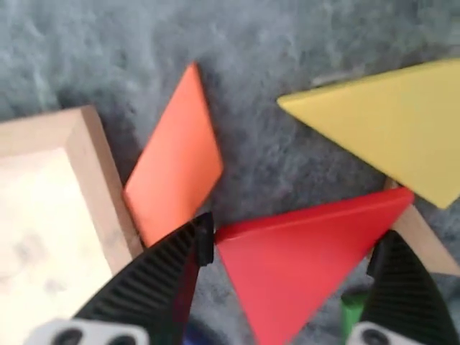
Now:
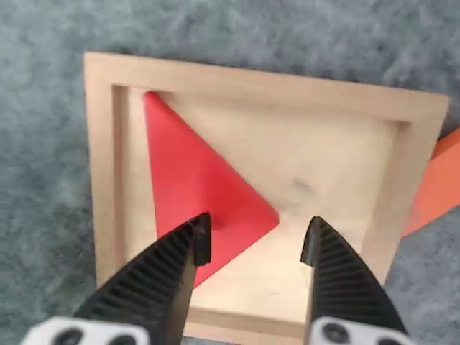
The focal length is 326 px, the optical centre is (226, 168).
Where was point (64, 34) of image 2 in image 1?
out of view
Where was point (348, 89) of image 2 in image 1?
out of view
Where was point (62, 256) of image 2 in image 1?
out of view
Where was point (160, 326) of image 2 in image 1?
on the gripper
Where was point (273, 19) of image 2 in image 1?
out of view
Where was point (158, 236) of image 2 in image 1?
out of view
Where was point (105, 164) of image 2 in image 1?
out of view
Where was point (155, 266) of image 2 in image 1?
on the gripper
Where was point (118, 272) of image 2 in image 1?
on the gripper
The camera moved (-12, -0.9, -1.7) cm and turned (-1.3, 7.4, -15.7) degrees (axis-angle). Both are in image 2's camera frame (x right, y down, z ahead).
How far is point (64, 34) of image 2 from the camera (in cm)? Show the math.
Match in image 1: out of view, so can't triangulate
Depth ≈ 11.8 cm
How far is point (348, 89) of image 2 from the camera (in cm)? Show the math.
Match in image 1: out of view, so can't triangulate
Depth ≈ 10.7 cm
